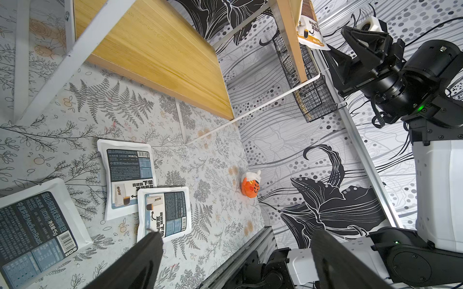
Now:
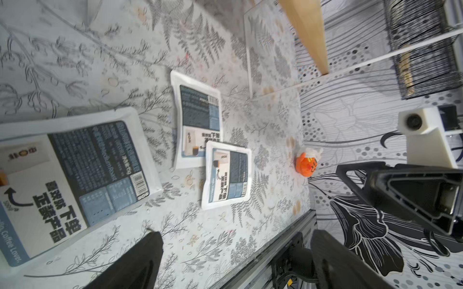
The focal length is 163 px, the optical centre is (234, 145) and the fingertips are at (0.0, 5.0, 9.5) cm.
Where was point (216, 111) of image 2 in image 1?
[147, 162]
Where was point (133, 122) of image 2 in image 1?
[59, 190]
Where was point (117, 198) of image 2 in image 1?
[42, 259]
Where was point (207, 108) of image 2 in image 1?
[137, 161]
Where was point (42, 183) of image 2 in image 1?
out of view
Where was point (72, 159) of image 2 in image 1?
out of view
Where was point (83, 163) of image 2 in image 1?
[7, 235]
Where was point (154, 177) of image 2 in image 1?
[83, 232]
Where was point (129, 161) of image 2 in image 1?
[55, 224]
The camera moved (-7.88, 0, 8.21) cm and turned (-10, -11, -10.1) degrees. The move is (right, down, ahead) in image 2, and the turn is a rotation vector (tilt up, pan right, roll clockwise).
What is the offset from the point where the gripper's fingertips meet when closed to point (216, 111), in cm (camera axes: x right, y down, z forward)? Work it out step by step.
Match in image 1: (147, 162)
Lens distortion: small
With the camera's turn undone = (147, 162) rotated by (10, 11, 10.1) degrees = (184, 122)
Disparity in x = 184 - 216 = -32 px
Pixels from centre = 184 - 234 = -50 px
Depth = (focal length × move right - pixels from centre × move ahead) / disparity = (163 × (-7.88) - (-50) × 8.21) / (-32) = (-1284.44 - (-410.5)) / (-32) = -873.94 / (-32) = 27.3 cm
Right of the camera ≈ -2.9 cm
Down from the camera ≈ -5.3 cm
Offset = (right, down, depth) - fingertips = (-2.9, -5.3, 27.3) - (0.0, 5.0, 9.5) = (-2.9, -10.3, 17.8) cm
Would the fingertips close on that exact spot? no
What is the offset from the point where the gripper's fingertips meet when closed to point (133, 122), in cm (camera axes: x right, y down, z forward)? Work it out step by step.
Match in image 1: (59, 190)
Lens distortion: small
With the camera's turn undone = (59, 190) rotated by (10, 11, 10.1) degrees = (115, 133)
Disparity in x = 115 - 133 = -18 px
Pixels from centre = 115 - 234 = -119 px
Depth = (focal length × move right - pixels from centre × move ahead) / disparity = (163 × (-7.88) - (-119) × 8.21) / (-18) = (-1284.44 - (-976.99)) / (-18) = -307.45 / (-18) = 17.1 cm
Right of the camera ≈ -10.6 cm
Down from the camera ≈ -2.2 cm
Offset = (right, down, depth) - fingertips = (-10.6, -2.2, 17.1) - (0.0, 5.0, 9.5) = (-10.6, -7.2, 7.6) cm
Would the fingertips close on that exact spot? no
